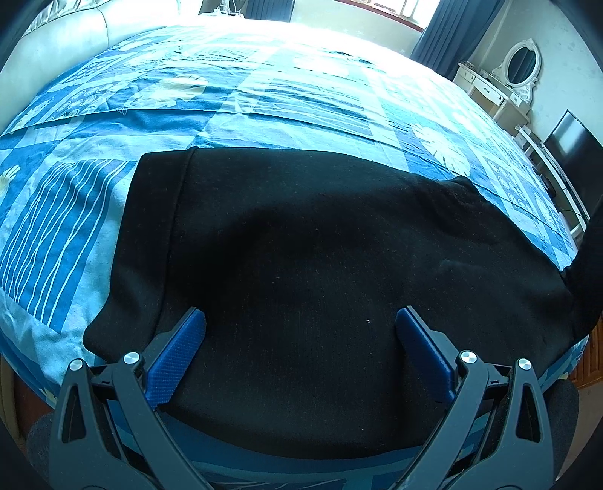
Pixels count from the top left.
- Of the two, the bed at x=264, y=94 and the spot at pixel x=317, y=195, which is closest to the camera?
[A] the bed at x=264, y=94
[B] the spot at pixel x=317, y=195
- B
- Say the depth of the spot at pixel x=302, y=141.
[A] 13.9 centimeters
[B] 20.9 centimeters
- B
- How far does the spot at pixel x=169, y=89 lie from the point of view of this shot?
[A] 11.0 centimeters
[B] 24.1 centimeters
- B
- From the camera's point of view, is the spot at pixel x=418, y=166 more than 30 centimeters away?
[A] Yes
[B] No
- B
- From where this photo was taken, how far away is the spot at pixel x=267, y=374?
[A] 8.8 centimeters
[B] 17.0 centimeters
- A
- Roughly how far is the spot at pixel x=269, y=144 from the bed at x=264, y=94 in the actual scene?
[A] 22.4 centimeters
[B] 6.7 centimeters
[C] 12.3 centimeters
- C
